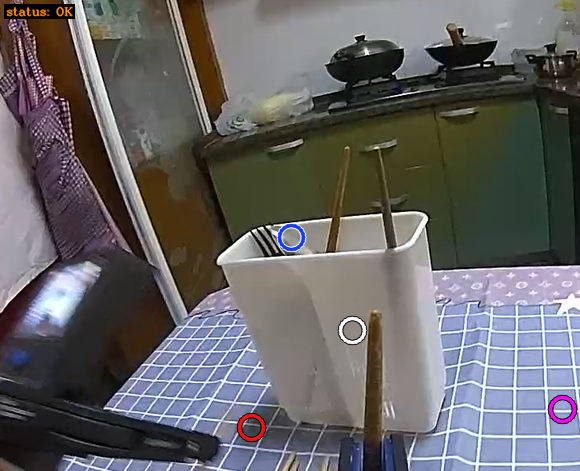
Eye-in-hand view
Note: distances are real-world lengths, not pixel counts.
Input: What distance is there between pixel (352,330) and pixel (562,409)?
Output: 18 cm
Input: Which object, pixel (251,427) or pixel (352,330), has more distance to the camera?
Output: pixel (251,427)
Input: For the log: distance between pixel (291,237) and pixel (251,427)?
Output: 17 cm
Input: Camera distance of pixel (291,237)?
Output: 38 cm
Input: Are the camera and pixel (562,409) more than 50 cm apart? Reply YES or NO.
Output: NO
